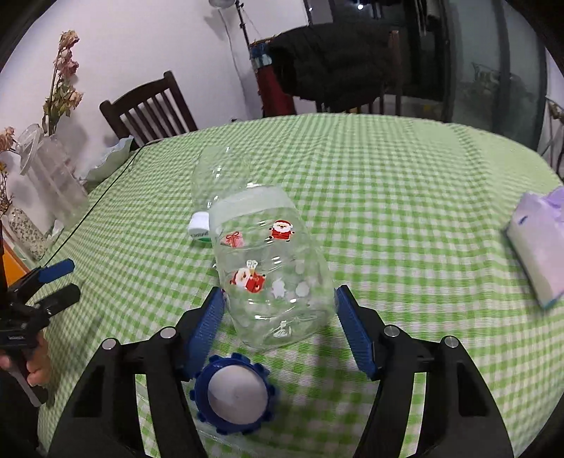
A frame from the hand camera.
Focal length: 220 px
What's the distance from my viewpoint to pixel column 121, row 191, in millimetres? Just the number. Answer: 364
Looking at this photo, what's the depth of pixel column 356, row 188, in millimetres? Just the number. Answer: 216
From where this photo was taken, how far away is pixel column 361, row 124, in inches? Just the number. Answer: 12.8
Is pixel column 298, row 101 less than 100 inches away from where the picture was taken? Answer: yes
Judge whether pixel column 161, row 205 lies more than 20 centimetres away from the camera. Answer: yes
